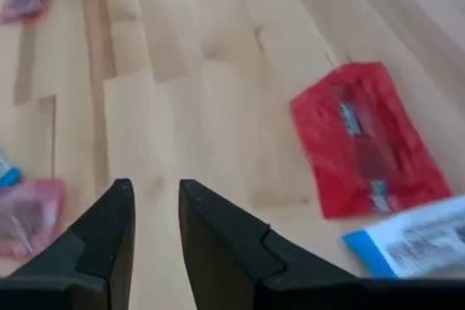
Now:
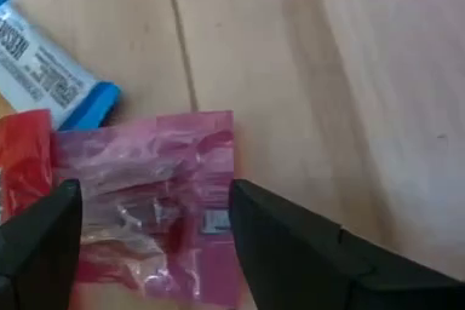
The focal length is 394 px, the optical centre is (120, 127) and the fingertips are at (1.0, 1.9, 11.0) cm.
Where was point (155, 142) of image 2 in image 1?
[33, 190]
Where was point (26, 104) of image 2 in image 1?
out of view
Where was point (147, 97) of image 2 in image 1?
[32, 175]
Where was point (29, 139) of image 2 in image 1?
out of view
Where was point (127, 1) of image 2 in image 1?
[34, 135]
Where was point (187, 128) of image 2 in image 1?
[44, 186]
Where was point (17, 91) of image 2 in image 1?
out of view
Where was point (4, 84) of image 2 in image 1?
out of view
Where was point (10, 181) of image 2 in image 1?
out of view
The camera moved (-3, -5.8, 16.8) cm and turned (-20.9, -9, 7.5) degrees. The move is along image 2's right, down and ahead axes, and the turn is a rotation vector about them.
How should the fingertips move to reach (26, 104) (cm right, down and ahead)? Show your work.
Same point in image 1: out of view, so can't triangulate
Estimated depth: about 14.9 cm
Right of the camera = (x - centre x) * depth / focal length = (26 - 120) * 14.9 / 394 = -3.6 cm
Down from the camera = (y - centre y) * depth / focal length = (104 - 127) * 14.9 / 394 = -0.9 cm
Offset = (right, down, depth) - fingertips = (-3.6, -0.9, 14.9) - (1.0, 1.9, 11.0) = (-4.6, -2.8, 3.9) cm
Between the fingers? no
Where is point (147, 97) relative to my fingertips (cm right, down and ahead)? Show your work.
Same point in image 1: (32, 175)
Lens distortion: small
With the camera's turn undone = (32, 175) rotated by (20.9, 9, -7.5) degrees = (92, 37)
Disparity in y = 37 - 97 = -60 px
Pixels from centre = 37 - 127 = -90 px
Depth = (focal length * move down - pixels from centre * move ahead) / disparity = (394 * (-5.8) - (-90) * 16.8) / (-60) = (-2285.2 - (-1512)) / (-60) = -773.2 / (-60) = 12.9 cm
Right of the camera = (x - centre x) * depth / focal length = (147 - 120) * 12.9 / 394 = 0.9 cm
Down from the camera = (y - centre y) * depth / focal length = (97 - 127) * 12.9 / 394 = -1.0 cm
Offset = (right, down, depth) - fingertips = (0.9, -1.0, 12.9) - (1.0, 1.9, 11.0) = (-0.1, -2.9, 1.9) cm
Between the fingers? no
